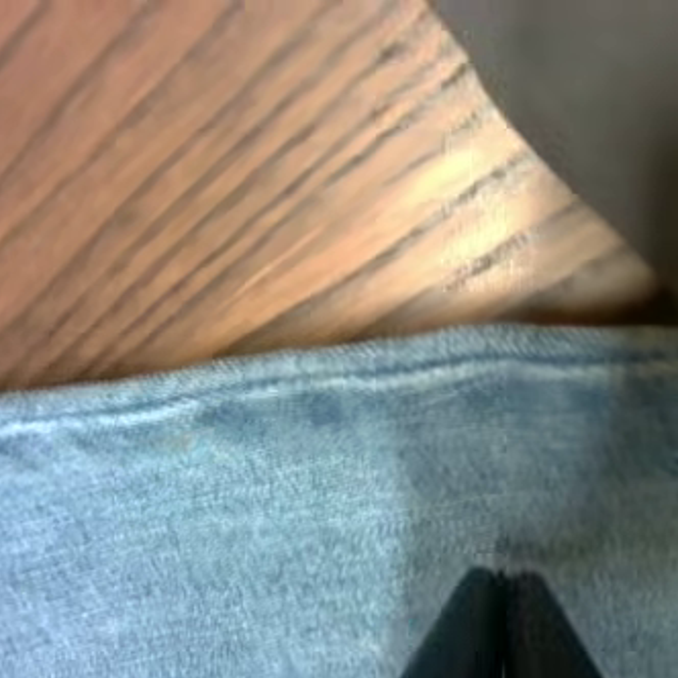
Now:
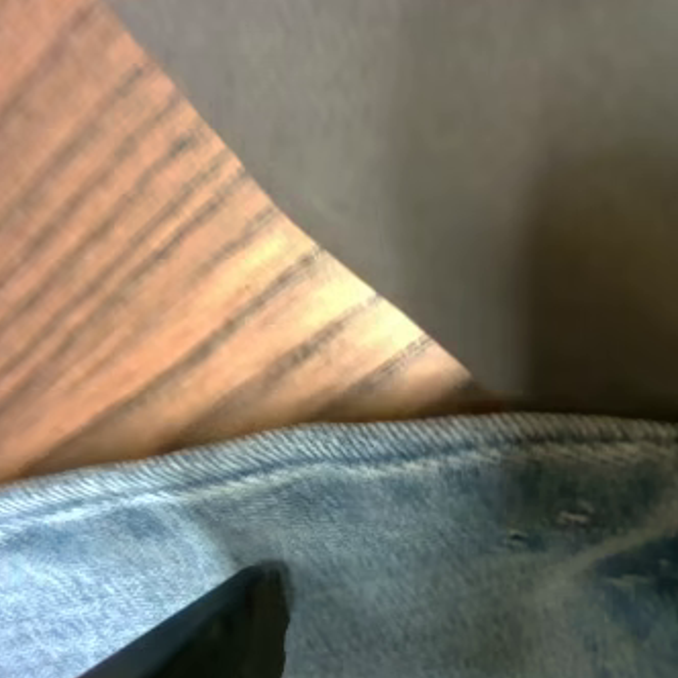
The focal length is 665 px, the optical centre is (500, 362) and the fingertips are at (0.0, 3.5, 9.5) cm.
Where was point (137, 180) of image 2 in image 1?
[344, 88]
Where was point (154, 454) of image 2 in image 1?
[347, 341]
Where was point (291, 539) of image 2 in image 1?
[458, 440]
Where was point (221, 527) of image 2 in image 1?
[397, 421]
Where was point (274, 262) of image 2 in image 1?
[466, 174]
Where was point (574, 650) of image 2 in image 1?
out of view
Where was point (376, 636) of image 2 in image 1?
[524, 542]
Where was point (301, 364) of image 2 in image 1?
[484, 272]
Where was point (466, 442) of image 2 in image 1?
[656, 351]
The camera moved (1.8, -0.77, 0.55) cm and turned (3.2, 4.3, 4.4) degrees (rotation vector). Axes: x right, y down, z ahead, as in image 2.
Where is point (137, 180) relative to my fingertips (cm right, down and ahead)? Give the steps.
In image 1: (344, 88)
Lens distortion: small
Without the rotation = (344, 88) rotated by (-3.2, -4.3, -4.4) degrees = (275, 140)
Disparity in x = 275 - 137 = 138 px
Pixels from centre = 275 - 500 = -225 px
Depth = (focal length * move right - pixels from centre * move ahead) / disparity = (665 * 1.8 - (-225) * 0.55) / 138 = (1197 - (-123.75)) / 138 = 1320.75 / 138 = 9.6 cm
Right of the camera = (x - centre x) * depth / focal length = (137 - 500) * 9.6 / 665 = -5.2 cm
Down from the camera = (y - centre y) * depth / focal length = (180 - 362) * 9.6 / 665 = -2.6 cm
From the fingertips = (right, down, depth) - fingertips = (-5.2, -2.6, 9.6) - (0.0, 3.5, 9.5) = (-5.2, -6.1, 0.1) cm
Between the fingers? no
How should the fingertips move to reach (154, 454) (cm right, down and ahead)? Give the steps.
In image 1: (347, 341)
Lens distortion: small
Without the rotation = (347, 341) rotated by (-3.2, -4.3, -4.4) degrees = (294, 392)
Disparity in x = 294 - 154 = 140 px
Pixels from centre = 294 - 500 = -206 px
Depth = (focal length * move right - pixels from centre * move ahead) / disparity = (665 * 1.8 - (-206) * 0.55) / 140 = (1197 - (-113.3)) / 140 = 1310.3 / 140 = 9.4 cm
Right of the camera = (x - centre x) * depth / focal length = (154 - 500) * 9.4 / 665 = -4.9 cm
Down from the camera = (y - centre y) * depth / focal length = (454 - 362) * 9.4 / 665 = 1.3 cm
From the fingertips = (right, down, depth) - fingertips = (-4.9, 1.3, 9.4) - (0.0, 3.5, 9.5) = (-4.9, -2.2, -0.1) cm
Between the fingers? no
